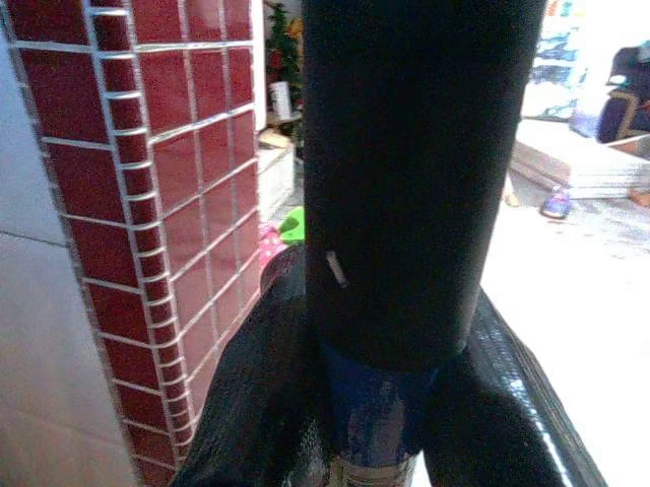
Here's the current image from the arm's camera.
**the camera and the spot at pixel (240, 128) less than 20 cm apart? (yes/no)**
no

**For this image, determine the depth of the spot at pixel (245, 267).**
roughly 38.3 cm

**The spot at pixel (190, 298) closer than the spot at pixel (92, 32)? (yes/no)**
no

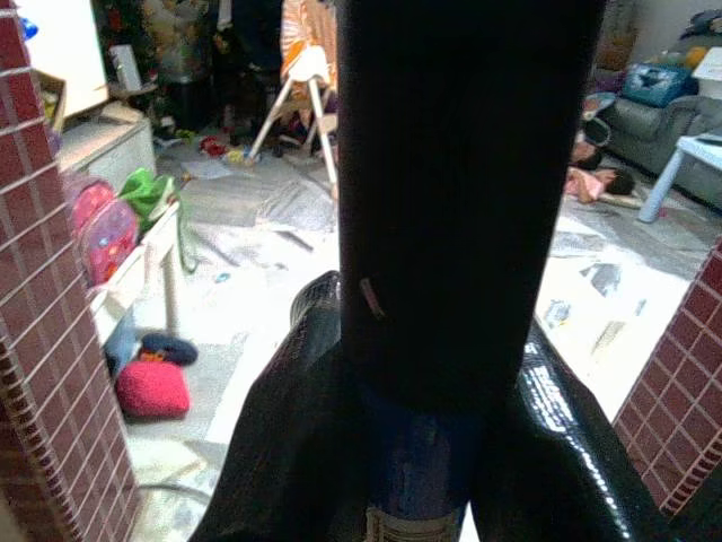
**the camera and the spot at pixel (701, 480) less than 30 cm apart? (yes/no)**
no

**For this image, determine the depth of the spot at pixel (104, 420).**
roughly 67.8 cm

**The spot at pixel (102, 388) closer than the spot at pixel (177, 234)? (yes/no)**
yes

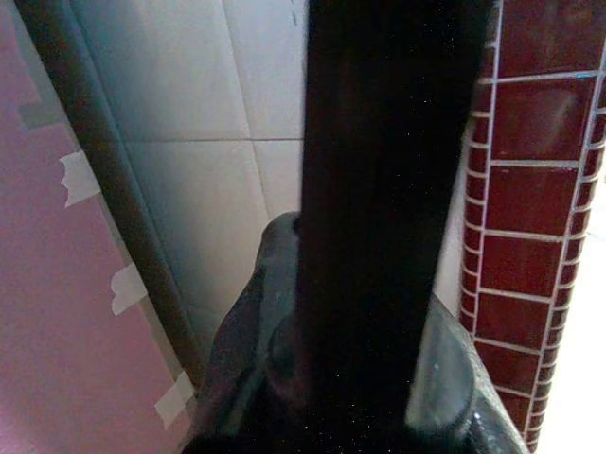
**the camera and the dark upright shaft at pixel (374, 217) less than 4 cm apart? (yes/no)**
no

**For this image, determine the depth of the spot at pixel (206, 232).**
roughly 43.7 cm

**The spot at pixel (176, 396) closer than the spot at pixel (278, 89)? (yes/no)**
no

